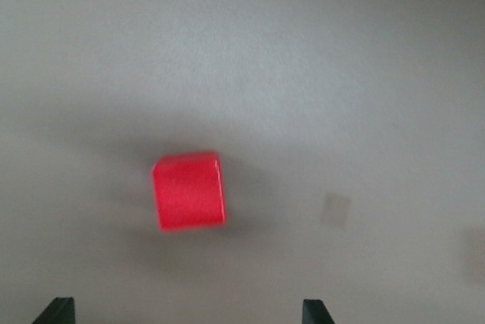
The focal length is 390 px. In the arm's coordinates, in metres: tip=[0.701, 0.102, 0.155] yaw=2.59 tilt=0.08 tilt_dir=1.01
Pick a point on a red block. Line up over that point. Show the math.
Red block: at (188, 190)
Spot straight below the gripper: (200, 219)
Gap right in the picture: about -0.008 m
Gap up in the picture: about 0.022 m
Picture right, in the arm's axes = (cos(yaw), sin(yaw)) = (cos(2.59), sin(2.59)) = (-0.852, 0.524)
Picture up, in the arm's axes = (-sin(yaw), cos(yaw)) = (-0.524, -0.852)
Move = gap right * picture right + gap up * picture up = -0.008 * (-0.852, 0.524) + 0.022 * (-0.524, -0.852) = (-0.005, -0.023) m
Target = tip + move = (0.701, 0.102) + (-0.005, -0.023) = (0.696, 0.079) m
Distance to move = sqrt((-0.005)^2 + (-0.023)^2) = 0.024 m
Lined up already (within 0.02 m)? 0.024 >= 0.02, so no
